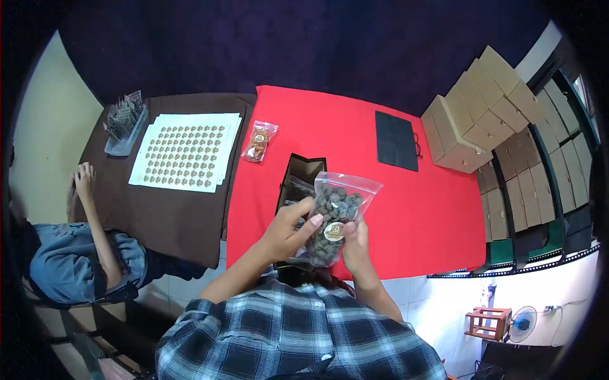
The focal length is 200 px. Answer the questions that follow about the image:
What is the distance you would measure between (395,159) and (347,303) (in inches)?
26.31

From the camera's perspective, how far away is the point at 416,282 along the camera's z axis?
1419 millimetres

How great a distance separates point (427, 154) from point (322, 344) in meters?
0.92

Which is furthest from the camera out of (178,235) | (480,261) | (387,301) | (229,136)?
(480,261)

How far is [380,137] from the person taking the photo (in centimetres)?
80.6

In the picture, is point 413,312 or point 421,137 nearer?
point 421,137

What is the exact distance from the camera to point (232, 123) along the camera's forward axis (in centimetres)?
79.0

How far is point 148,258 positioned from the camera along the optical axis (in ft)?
1.81

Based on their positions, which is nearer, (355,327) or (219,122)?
(355,327)

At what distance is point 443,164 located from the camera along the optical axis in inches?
30.88

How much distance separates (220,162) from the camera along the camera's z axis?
733 millimetres

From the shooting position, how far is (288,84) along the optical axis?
788mm

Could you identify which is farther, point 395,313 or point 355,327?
point 395,313

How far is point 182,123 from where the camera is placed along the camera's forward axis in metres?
0.76

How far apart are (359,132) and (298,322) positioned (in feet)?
2.50

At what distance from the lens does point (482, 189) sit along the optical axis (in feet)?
2.75

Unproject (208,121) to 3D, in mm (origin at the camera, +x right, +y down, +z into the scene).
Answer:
(-461, -332, 778)

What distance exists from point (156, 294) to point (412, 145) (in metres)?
2.14

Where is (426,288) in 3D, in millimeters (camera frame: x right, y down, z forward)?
(1142, 918, 1444)

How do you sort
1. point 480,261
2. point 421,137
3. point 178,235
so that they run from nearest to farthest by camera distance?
point 178,235
point 421,137
point 480,261

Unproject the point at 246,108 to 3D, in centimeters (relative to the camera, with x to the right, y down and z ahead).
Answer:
(-29.0, -39.8, 81.7)

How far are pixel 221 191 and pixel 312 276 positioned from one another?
1.561 ft

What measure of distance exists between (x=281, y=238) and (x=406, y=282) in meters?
1.59
